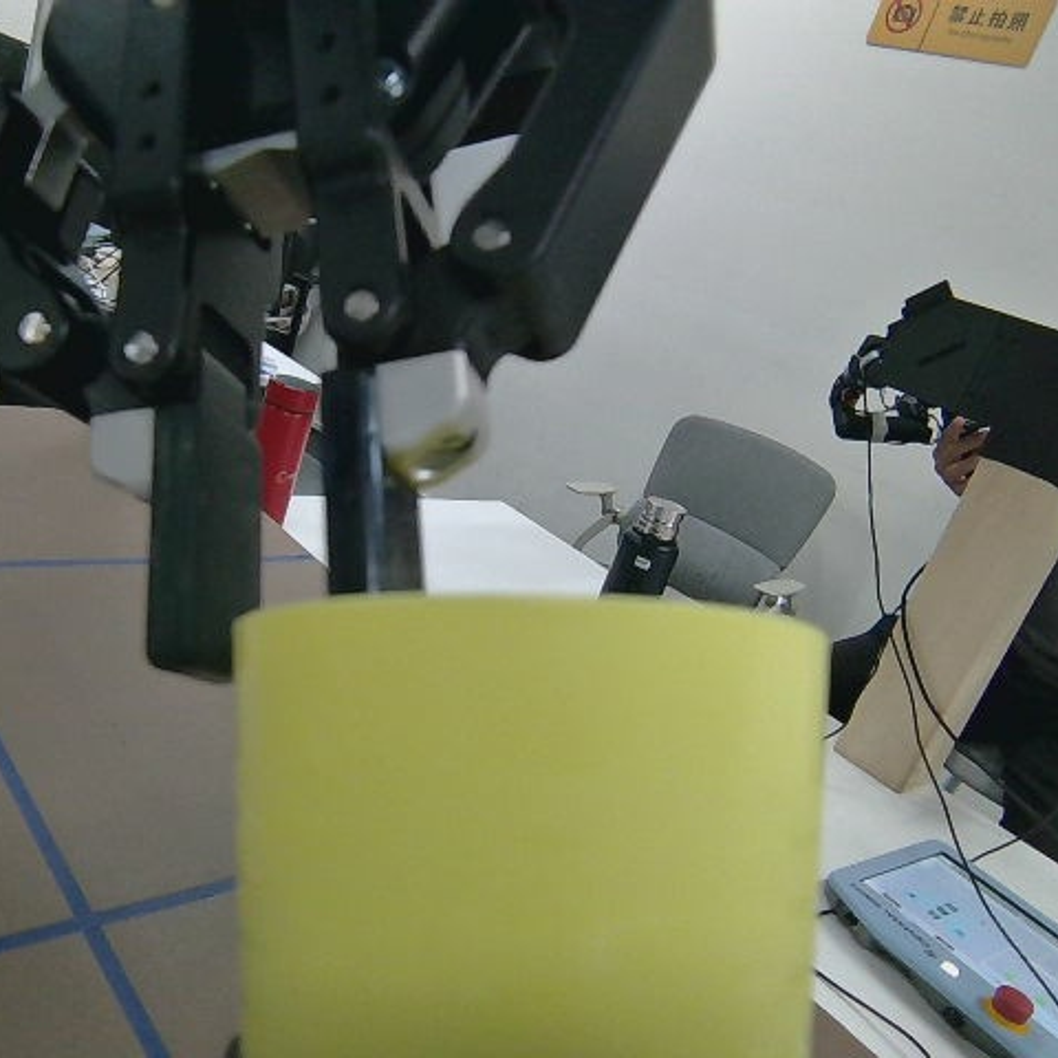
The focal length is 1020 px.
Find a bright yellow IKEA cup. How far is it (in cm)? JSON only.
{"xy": [527, 838], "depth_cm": 10.8}
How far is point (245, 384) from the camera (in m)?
0.184
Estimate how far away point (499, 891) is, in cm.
10.8
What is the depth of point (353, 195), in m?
0.154
